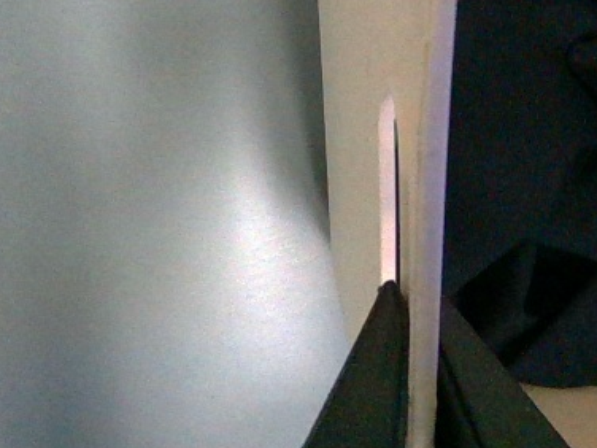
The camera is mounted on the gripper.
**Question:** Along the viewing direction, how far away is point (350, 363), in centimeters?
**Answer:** ~7.8cm.

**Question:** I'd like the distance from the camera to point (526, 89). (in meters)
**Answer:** ~0.273m.

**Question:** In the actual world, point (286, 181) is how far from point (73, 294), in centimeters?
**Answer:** ~12.6cm.

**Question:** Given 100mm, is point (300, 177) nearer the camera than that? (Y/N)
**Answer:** N.

